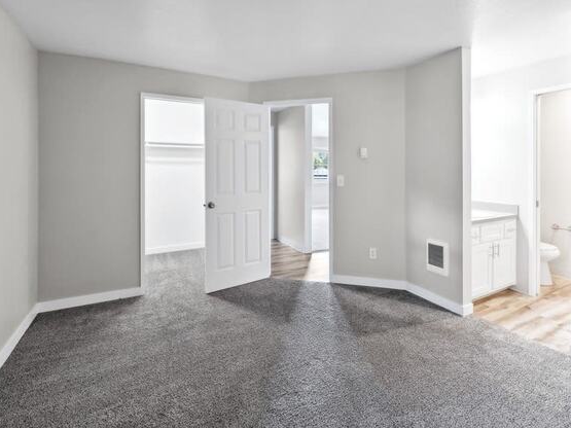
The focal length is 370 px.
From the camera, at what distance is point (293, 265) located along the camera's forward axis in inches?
198

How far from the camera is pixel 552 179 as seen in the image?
14.1 ft

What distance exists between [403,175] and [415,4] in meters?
1.81

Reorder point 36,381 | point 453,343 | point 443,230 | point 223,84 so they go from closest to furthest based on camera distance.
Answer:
point 36,381 < point 453,343 < point 443,230 < point 223,84

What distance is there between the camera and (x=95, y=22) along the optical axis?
2733 millimetres

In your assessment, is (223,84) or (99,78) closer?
(99,78)

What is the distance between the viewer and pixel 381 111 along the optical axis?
3.92 m

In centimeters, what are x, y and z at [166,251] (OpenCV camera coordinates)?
(-197, 62, 626)

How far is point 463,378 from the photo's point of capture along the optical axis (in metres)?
2.22

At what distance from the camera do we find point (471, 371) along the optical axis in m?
2.29

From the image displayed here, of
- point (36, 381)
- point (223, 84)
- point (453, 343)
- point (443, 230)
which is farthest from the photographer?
point (223, 84)

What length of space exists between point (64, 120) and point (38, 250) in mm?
1185

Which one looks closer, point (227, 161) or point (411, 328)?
point (411, 328)

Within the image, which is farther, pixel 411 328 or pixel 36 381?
pixel 411 328

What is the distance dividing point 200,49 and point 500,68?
300 cm

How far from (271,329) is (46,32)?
9.43 ft

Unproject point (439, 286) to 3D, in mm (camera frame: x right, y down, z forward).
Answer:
(1459, 685, 3484)

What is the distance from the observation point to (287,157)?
21.2ft

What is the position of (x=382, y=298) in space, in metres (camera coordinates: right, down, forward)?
(0.95, 0.83, 3.64)

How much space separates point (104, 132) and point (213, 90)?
1.24 m

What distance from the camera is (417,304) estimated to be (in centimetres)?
350

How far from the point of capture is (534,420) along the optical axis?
182cm

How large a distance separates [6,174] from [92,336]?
1.31 meters
